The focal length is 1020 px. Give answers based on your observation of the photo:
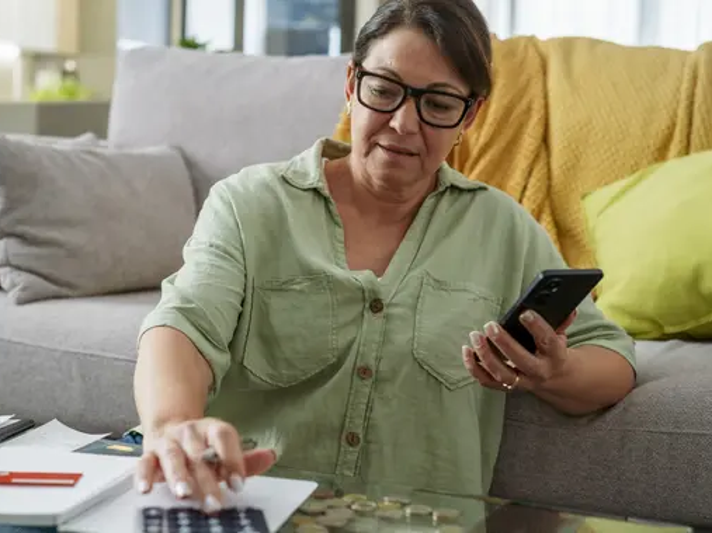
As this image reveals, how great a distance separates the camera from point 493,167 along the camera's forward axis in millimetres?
1902

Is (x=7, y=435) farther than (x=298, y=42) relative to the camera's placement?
No

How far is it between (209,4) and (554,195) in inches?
169

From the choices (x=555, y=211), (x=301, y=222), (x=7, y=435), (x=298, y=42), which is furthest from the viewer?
(x=298, y=42)

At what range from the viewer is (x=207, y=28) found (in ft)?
19.1

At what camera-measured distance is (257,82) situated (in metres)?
2.22

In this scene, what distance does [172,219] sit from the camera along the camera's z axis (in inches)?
83.5

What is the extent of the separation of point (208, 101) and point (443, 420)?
1199mm

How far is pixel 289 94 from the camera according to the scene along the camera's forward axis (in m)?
2.19

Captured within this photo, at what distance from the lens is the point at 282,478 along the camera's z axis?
92 centimetres

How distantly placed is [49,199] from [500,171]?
0.87 metres

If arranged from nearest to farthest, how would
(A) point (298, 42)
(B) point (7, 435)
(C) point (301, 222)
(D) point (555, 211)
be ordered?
(B) point (7, 435) → (C) point (301, 222) → (D) point (555, 211) → (A) point (298, 42)

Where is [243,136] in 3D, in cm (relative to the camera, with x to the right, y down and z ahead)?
(-24, -28, 219)

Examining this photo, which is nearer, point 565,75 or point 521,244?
point 521,244

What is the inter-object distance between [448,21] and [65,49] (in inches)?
182

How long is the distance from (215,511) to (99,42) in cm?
518

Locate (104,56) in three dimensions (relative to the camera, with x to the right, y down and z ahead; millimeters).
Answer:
(-1385, -1157, 5592)

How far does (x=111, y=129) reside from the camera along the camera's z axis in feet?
7.74

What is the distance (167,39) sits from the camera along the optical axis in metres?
5.82

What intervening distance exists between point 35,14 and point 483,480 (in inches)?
180

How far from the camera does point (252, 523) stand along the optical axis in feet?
2.62

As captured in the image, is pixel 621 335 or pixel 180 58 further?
pixel 180 58

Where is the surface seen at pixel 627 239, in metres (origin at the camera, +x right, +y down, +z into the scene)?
(0.45, -0.05, 1.70)
